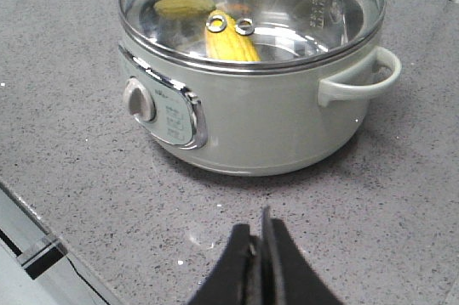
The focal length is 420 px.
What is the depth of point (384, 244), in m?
0.356
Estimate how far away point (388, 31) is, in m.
0.602
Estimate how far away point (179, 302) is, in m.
0.319
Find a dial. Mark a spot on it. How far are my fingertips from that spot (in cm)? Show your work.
Where the fingertips would meet: pixel (262, 254), depth ≈ 11.7 cm
Dial: pixel (140, 100), depth ≈ 35.2 cm
Forward = object depth - fingertip depth = 35.2 - 11.7 = 23.5 cm
Right of the fingertips ≈ -9.7 cm
Down from the fingertips ≈ -6.5 cm
Distance = √(forward² + right² + down²) = √(23.5² + (-9.7)² + (-6.5)²) = 26.2 cm
